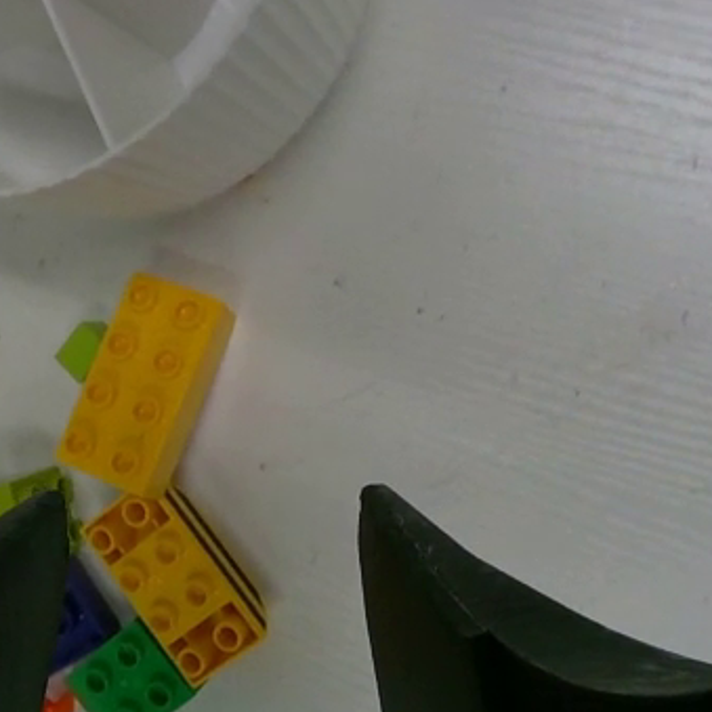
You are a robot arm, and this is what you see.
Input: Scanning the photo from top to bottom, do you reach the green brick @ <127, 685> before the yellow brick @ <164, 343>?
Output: no
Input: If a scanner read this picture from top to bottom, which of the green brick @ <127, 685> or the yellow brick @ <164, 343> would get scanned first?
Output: the yellow brick
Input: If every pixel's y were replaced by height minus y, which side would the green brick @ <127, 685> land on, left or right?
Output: left
